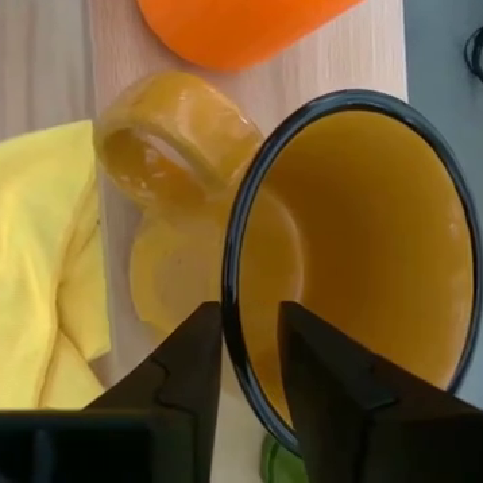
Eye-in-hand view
Prompt: need to line the fingers up with the amber mug at (317, 215), which way, left or right?
Response: Right!

Prompt: Is the separation between the orange mug at (224, 33) and the tool tip below 20 cm? Reply YES or NO.
Response: YES

Prompt: How far forward of the tool tip is the amber mug at (317, 215), along the tool axis?
Response: Something like 5.7 cm.

Prompt: The amber mug at (317, 215) relative to the end effector axis, up/down, as seen from the wrist camera?
Response: Offset is 0.9 cm up.

